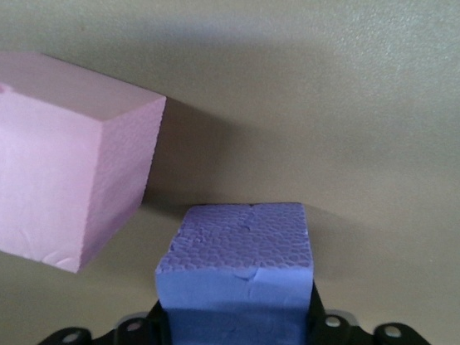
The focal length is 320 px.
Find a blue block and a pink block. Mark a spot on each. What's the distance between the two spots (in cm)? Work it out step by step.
Blue block: pixel (235, 271), depth ≈ 11.4 cm
Pink block: pixel (78, 128), depth ≈ 9.7 cm
Difference across the image ≈ 6.7 cm
Depth difference = 11.4 - 9.7 = 1.7 cm
Straight-line distance = √(difference across the image² + depth difference²) = √(6.7² + 1.7²) = 6.9 cm
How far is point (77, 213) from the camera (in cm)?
10.6
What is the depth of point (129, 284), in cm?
18.9
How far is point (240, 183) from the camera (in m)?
0.163
